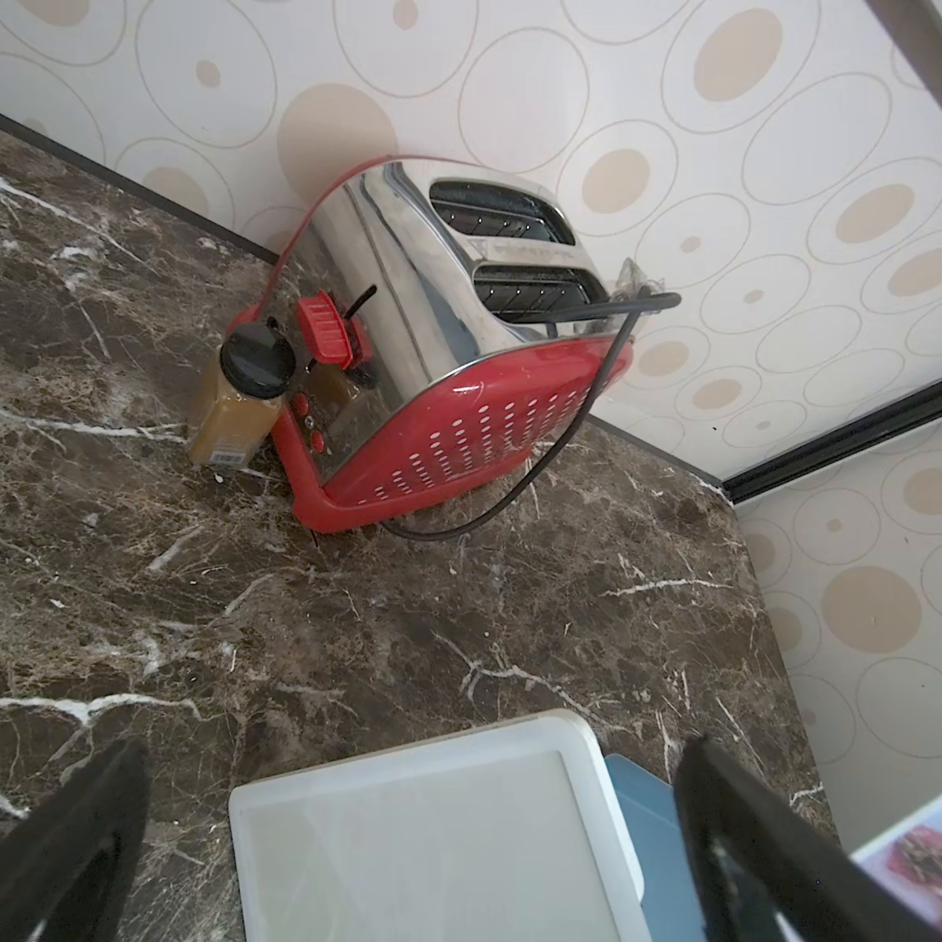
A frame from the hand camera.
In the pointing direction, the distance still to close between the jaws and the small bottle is 232 millimetres.
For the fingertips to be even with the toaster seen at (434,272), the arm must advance 253 millimetres.
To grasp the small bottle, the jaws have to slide left.
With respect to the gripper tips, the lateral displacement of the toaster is 14 millimetres right.
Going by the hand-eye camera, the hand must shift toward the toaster up.
